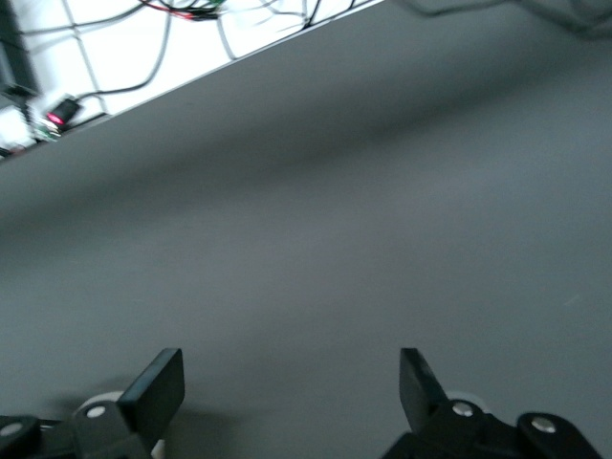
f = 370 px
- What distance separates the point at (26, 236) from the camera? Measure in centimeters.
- ~64.1 cm.
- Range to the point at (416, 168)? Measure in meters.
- ~0.545 m.
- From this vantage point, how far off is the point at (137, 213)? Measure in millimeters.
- ~610 mm.
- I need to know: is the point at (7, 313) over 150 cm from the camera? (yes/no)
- No.
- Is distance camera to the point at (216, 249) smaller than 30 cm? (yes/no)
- No.
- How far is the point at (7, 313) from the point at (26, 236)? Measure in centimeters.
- ~14.6 cm.
